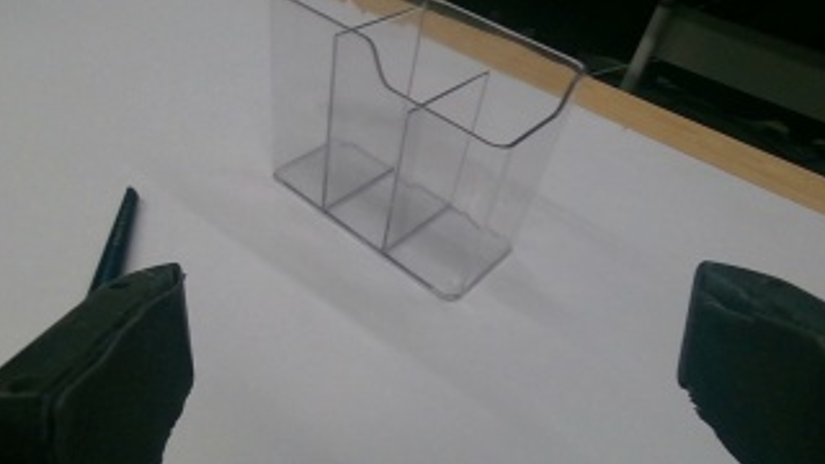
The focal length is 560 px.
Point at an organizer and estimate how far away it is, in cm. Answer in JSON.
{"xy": [465, 140], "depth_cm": 20.8}
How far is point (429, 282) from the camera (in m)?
0.26
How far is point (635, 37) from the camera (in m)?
1.63
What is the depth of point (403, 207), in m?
0.25
